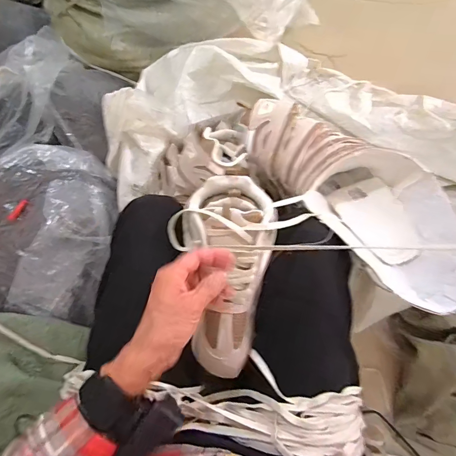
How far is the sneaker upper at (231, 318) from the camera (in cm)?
42.8
